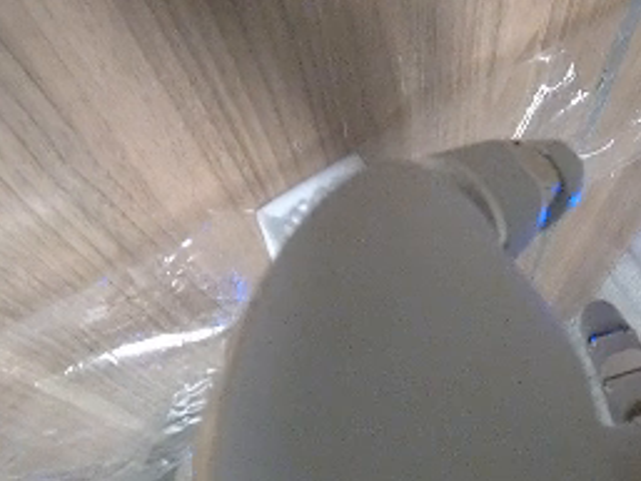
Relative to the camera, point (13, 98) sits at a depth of 16.1 cm.
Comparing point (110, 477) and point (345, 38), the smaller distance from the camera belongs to point (345, 38).
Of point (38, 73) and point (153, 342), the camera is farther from point (153, 342).
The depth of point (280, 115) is 21.7 cm.
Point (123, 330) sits 26.0 cm from the camera.
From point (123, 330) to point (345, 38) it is 15.2 cm.
